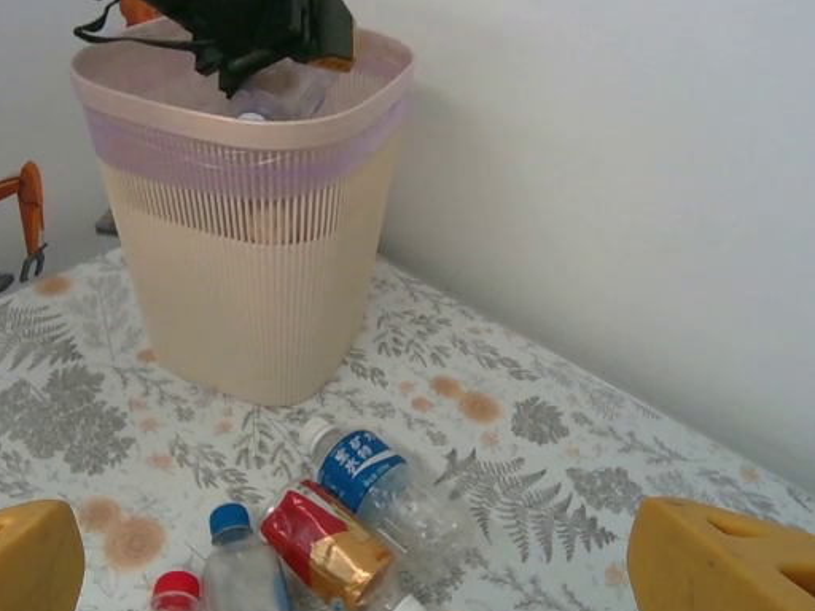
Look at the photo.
Forward gap along the tool axis between gripper tips and the blue-labelled bottle at x=373, y=479? Roughly is fine.
Roughly 31 cm.
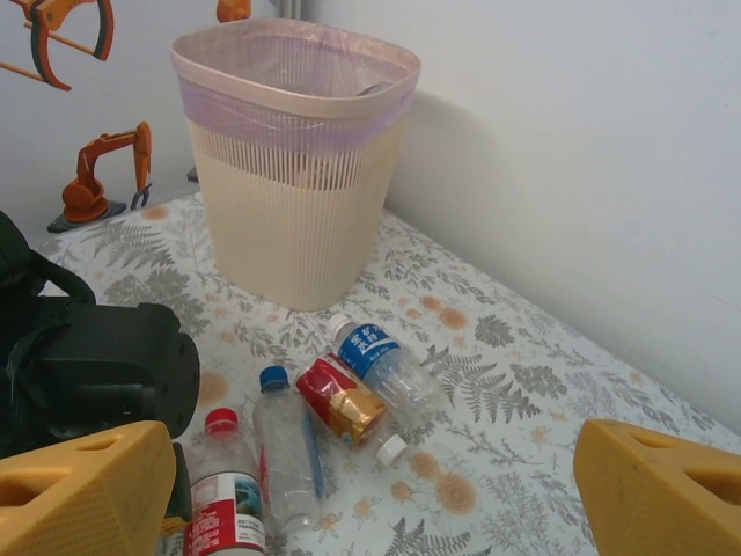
Forward gap along the tool axis between gripper tips and the blue-labelled bottle at x=376, y=353? Roughly is fine.
Roughly 35 cm.
